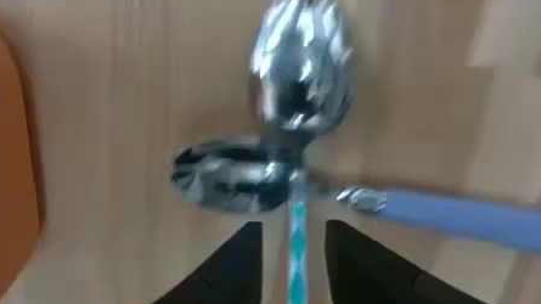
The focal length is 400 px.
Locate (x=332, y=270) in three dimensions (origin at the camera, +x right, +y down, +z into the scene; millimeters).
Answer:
(15, 29, 97)

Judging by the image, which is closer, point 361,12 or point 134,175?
point 361,12

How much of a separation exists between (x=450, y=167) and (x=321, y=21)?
74mm

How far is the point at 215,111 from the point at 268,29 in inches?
1.42

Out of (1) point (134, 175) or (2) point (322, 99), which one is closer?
(2) point (322, 99)

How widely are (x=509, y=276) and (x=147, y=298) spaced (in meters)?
0.161

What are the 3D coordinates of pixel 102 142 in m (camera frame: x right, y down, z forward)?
(-0.069, -0.004, 0.159)

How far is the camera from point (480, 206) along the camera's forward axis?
0.151 meters

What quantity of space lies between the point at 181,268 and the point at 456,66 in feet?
0.455

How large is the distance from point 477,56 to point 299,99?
0.210 ft

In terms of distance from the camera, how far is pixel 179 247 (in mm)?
172

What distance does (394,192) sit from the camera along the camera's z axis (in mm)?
153

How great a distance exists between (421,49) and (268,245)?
0.097 metres

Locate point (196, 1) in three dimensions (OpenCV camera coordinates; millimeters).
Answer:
(-26, -53, 141)

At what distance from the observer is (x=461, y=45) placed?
0.139m

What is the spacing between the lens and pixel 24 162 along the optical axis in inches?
6.22

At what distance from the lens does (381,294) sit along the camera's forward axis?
6.9 centimetres

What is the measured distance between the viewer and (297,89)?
0.138 metres

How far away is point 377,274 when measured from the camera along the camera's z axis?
2.85 inches

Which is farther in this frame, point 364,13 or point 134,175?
point 134,175

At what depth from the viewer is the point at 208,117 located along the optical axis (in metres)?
0.153
